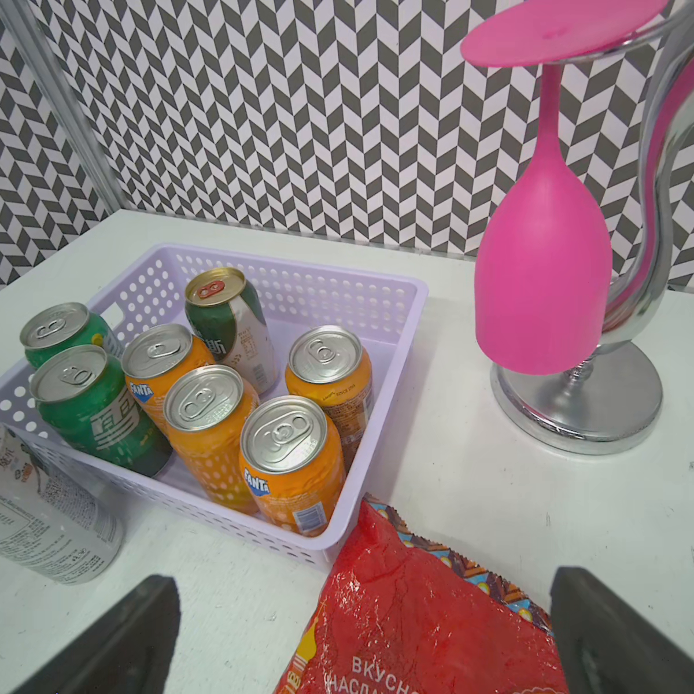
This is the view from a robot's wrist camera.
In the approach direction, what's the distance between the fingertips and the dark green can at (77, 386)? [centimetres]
18
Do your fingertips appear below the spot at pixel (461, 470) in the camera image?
yes
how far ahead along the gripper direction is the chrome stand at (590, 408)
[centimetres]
22
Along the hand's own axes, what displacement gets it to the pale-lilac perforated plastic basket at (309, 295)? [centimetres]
3 to the left, 4 down, 34 forward
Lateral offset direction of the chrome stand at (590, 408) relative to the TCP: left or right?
right
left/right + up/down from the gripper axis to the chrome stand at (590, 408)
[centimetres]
22 to the right, 10 down
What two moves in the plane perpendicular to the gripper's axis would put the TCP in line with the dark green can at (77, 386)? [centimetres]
19 to the left, 6 down
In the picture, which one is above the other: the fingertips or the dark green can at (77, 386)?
the dark green can at (77, 386)
